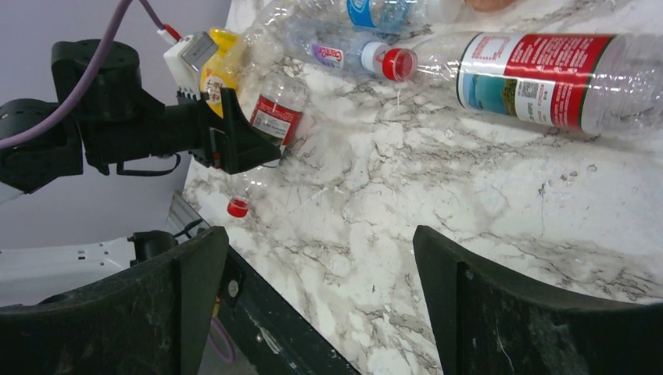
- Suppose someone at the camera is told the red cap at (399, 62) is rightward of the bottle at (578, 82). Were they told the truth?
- No.
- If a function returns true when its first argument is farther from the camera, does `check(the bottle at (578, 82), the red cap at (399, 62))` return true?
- No.
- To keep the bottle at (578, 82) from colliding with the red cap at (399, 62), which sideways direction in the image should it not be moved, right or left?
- Left.
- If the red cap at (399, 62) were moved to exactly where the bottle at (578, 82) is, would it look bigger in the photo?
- Yes.
